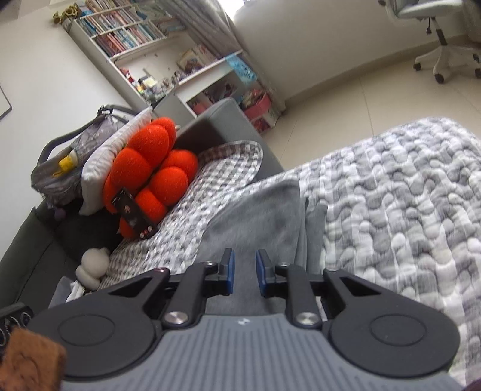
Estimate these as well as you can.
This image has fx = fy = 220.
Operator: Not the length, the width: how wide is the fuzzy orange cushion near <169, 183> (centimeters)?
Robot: Something like 11.2 cm.
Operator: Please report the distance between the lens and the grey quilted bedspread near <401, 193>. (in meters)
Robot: It's about 0.173 m away.
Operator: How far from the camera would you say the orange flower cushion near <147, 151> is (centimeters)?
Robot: Approximately 60.5 cm.
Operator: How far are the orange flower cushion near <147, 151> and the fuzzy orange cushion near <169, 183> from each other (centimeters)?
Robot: Around 11.8 cm.
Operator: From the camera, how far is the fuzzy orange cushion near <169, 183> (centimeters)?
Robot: It's 62.3 cm away.
